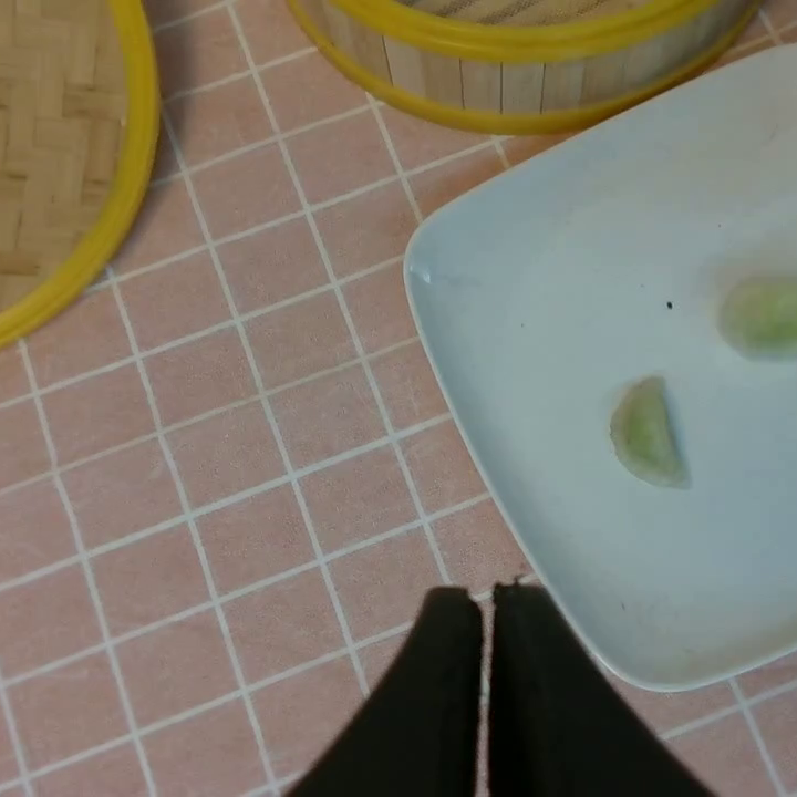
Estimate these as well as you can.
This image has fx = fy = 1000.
will need to grip the green dumpling at [643, 441], how wide is it
(Unit: mm)
approx. 24 millimetres
